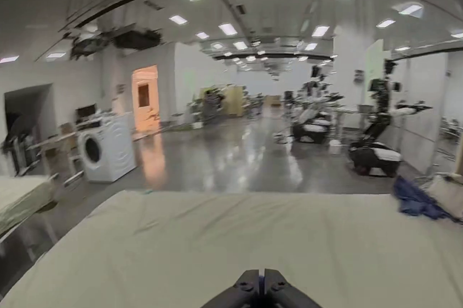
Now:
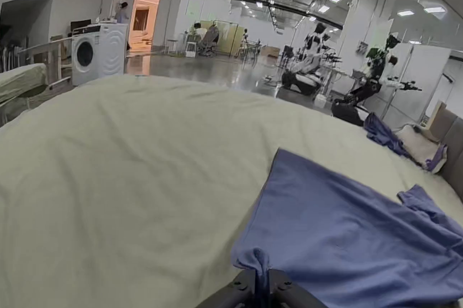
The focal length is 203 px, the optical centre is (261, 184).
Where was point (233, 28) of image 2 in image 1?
[232, 89]
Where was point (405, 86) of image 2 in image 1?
[416, 109]
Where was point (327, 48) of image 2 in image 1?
[325, 87]
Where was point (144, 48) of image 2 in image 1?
[152, 126]
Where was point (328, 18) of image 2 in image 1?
[317, 53]
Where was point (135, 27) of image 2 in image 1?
[141, 103]
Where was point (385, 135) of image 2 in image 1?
[418, 200]
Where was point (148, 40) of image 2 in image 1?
[155, 116]
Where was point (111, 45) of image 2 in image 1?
[117, 138]
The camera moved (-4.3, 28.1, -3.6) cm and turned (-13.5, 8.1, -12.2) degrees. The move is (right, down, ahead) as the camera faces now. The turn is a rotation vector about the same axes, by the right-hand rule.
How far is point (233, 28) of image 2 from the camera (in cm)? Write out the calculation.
Same point in image 1: (232, 89)
Lens distortion: too large to triangulate
Estimated depth ~ 540.2 cm
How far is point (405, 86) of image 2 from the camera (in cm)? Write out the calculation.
Same point in image 1: (416, 109)
Lens distortion: too large to triangulate
Estimated depth ~ 198.4 cm
